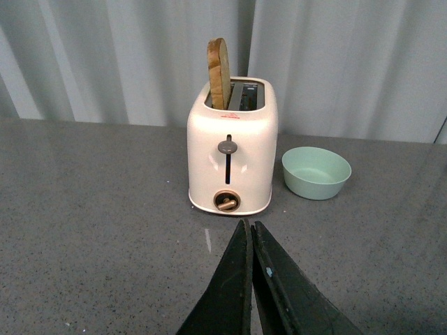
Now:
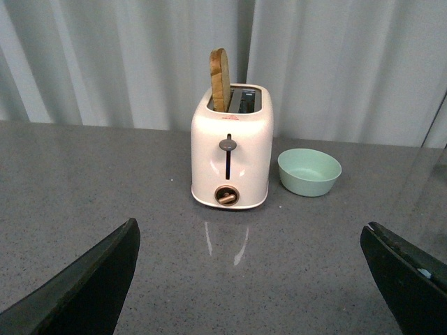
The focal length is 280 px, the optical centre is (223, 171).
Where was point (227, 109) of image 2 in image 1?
[227, 106]
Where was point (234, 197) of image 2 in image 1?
[235, 203]
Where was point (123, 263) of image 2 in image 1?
on the gripper
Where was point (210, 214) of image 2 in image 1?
[209, 220]
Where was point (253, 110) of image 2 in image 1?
[255, 107]
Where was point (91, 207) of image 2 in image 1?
[80, 213]
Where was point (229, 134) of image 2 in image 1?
[229, 135]
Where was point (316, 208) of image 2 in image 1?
[324, 213]
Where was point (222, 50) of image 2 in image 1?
[221, 40]
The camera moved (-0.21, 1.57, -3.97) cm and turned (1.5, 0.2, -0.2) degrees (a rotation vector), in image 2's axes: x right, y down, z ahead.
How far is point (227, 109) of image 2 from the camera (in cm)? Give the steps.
In image 1: (227, 106)
Lens distortion: small
Without the rotation = (227, 106) rotated by (-1.5, -0.2, 0.2) degrees = (226, 114)
Disparity in y = 114 - 109 = 5 px, too small to triangulate
Depth by eye ≈ 47.5 cm
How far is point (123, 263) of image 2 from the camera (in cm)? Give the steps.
In image 1: it moves with the camera, so can't triangulate
Depth by eye ≈ 8.7 cm
